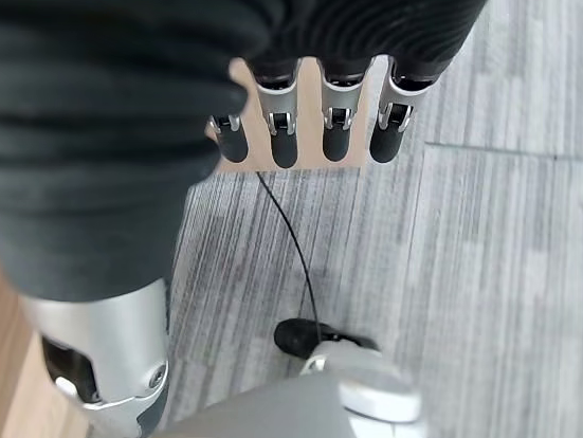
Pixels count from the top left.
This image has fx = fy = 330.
how far away is the surface at (395,327) from the camera in this shot
(Unit: cm) Leave out the unit. 58.2
What's the distance from my viewpoint to the surface at (16,308) (cm)? Leave out the unit. 57.0
Could you estimate how far the surface at (392,52) is from the camera (cm)? Leave out the unit. 8.9
